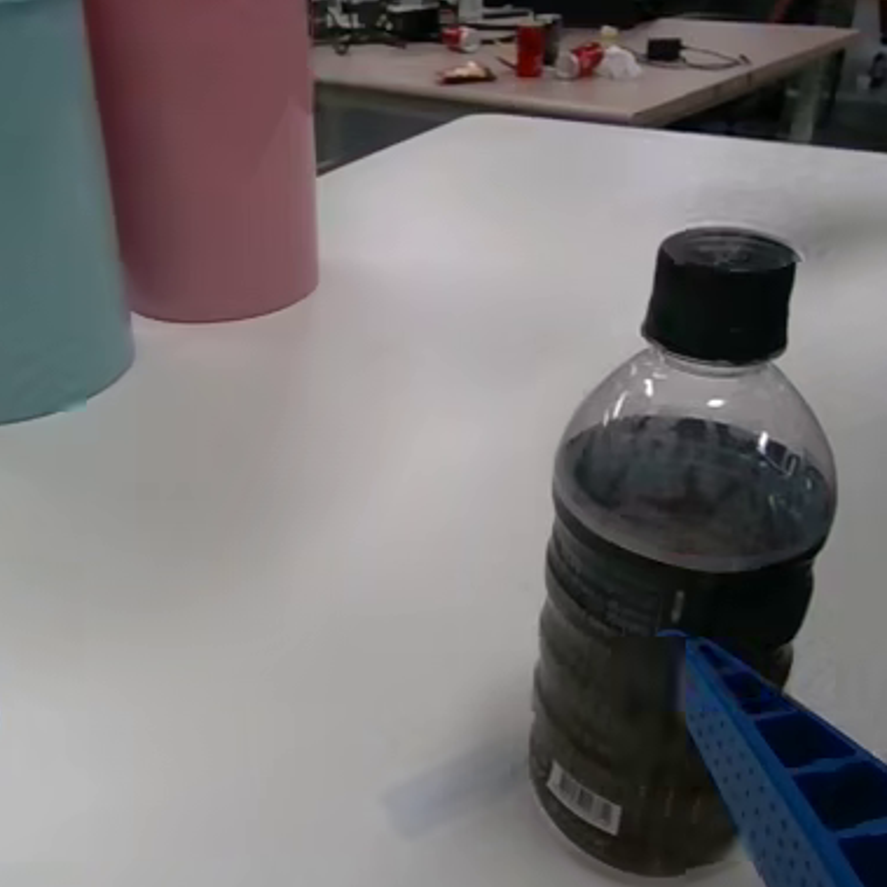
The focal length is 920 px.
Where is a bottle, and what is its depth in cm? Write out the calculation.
Location: (686, 600)
Opposite edges: (554, 511), (812, 586)
Apparent span = sqrt((812 - 554)^2 + (586 - 511)^2) = 269 px
True span ≈ 6.4 cm
Depth = focal length * true span / apparent span = 920 * 6.4 / 269 = 21.9 cm
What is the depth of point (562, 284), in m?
0.666
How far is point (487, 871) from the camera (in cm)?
27.4
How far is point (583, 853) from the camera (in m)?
0.279
